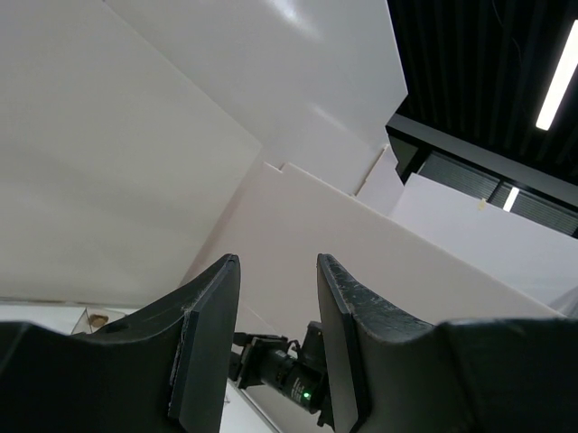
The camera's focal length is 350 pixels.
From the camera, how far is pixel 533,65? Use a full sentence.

Relative to the camera, pixel 533,65 sits at a depth of 253.1 centimeters.

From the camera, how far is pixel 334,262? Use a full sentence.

Relative to the camera, pixel 334,262 sits at a depth of 12.6 centimeters.

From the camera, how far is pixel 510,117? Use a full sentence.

Relative to the camera, pixel 510,117 sits at a depth of 320.1 centimeters.

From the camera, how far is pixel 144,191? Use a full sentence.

Relative to the camera, pixel 144,191 sits at a depth of 79.7 centimeters.

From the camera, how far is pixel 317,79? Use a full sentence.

Relative to the camera, pixel 317,79 sits at a depth of 107.7 centimeters.

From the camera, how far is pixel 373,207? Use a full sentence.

Relative to the camera, pixel 373,207 sits at a depth of 202.2 centimeters.

